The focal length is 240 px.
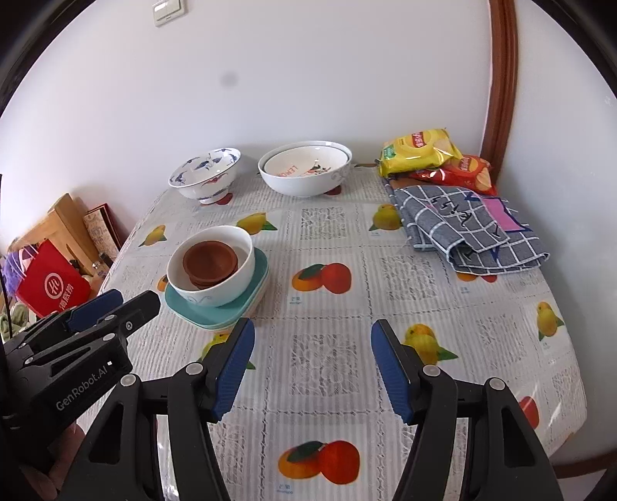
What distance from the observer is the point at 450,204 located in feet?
1.185

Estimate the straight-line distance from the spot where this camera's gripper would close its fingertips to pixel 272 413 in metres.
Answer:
0.163

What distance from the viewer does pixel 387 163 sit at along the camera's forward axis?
45.4 centimetres

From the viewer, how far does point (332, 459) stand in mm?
181

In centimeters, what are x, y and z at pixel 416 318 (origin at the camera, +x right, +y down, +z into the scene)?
(13.2, 7.2, 27.9)

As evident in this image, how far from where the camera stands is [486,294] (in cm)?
28.4

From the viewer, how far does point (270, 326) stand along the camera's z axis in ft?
0.959

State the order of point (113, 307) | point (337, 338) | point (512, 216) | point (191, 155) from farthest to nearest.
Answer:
point (191, 155) → point (512, 216) → point (337, 338) → point (113, 307)

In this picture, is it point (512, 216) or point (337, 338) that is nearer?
point (337, 338)

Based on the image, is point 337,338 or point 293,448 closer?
point 293,448

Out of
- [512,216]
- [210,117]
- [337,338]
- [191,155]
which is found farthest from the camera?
[191,155]

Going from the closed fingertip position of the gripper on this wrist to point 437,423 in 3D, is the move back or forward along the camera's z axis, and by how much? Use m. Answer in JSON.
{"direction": "back", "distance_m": 0.078}

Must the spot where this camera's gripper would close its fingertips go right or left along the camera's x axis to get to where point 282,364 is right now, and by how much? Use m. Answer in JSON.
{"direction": "left", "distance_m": 0.037}

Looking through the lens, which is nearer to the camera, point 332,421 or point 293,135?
point 332,421

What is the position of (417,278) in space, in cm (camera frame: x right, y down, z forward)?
(15.1, 2.2, 32.0)

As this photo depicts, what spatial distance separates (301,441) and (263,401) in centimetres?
6.2

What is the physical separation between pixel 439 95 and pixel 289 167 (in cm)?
43.7

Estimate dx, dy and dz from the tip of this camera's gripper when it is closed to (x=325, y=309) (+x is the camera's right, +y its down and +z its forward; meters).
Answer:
(0.014, 0.023, 0.175)

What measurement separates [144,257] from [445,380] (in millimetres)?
525

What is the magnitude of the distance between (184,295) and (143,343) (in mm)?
145

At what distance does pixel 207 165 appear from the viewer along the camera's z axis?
0.536 metres

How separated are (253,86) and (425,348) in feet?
2.005

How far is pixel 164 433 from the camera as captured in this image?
0.194 meters

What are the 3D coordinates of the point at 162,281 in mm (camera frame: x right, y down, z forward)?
(-269, 32, 361)

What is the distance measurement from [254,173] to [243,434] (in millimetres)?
566

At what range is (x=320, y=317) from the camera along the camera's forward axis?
0.296 meters

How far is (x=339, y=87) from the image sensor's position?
1.441 ft
